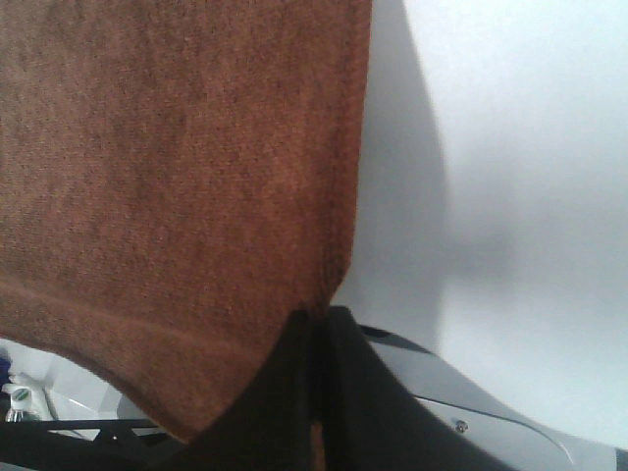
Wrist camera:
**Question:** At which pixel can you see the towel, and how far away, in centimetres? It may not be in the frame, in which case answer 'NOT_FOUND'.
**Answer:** (x=176, y=166), 17.5 cm

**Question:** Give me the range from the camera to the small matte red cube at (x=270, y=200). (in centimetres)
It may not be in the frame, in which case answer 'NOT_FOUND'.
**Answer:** NOT_FOUND

